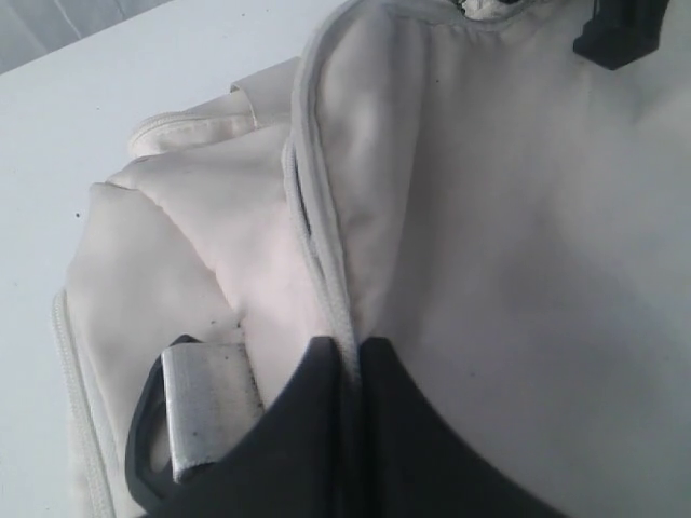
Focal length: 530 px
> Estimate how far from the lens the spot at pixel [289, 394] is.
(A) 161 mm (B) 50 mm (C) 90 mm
C
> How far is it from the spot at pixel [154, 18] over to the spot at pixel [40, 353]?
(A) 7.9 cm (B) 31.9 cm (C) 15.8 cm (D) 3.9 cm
B
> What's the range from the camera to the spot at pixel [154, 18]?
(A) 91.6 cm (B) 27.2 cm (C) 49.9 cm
C
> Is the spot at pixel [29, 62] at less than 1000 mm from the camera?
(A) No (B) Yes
B
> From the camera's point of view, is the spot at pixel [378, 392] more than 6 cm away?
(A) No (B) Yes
B
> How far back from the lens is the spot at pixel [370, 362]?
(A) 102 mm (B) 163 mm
A
